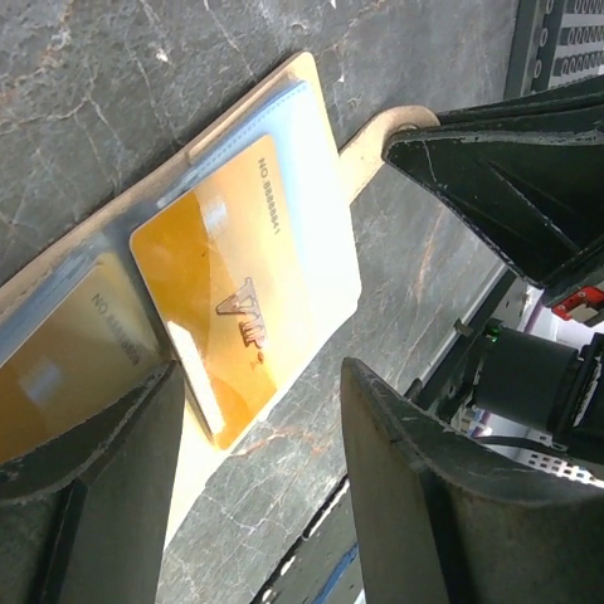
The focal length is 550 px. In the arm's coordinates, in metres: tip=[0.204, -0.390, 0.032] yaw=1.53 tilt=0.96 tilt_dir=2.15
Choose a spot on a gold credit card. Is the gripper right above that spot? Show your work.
Gold credit card: at (208, 290)
Spot straight below the gripper: (212, 352)
Offset right in the picture ≈ -0.001 m
Offset up in the picture ≈ 0.019 m
Picture right, in the arm's axes = (cos(yaw), sin(yaw)) = (cos(1.53), sin(1.53)) = (0.041, 0.999)
Picture up, in the arm's axes = (-sin(yaw), cos(yaw)) = (-0.999, 0.041)
Move = offset right × picture right + offset up × picture up = -0.001 × (0.041, 0.999) + 0.019 × (-0.999, 0.041) = (-0.019, 0.000) m
Target = tip + move = (0.204, -0.390) + (-0.019, 0.000) = (0.185, -0.390) m
Length of the move = √((-0.019)² + 0.000²) = 0.019 m
Lined up (within 0.02 m)? 0.019 < 0.02, so yes
